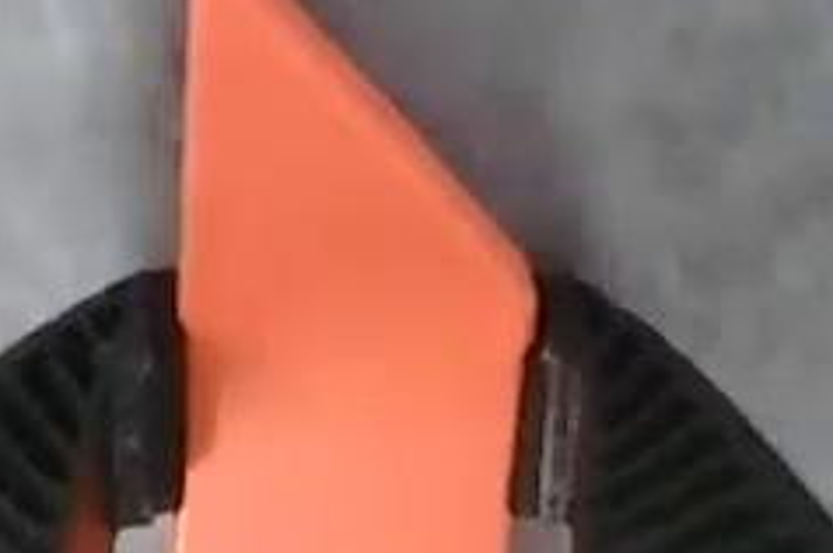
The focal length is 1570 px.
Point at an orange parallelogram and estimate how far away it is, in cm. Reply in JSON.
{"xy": [355, 302], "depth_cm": 11.4}
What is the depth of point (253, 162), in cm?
11.2
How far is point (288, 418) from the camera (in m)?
0.118
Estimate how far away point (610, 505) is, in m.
0.101
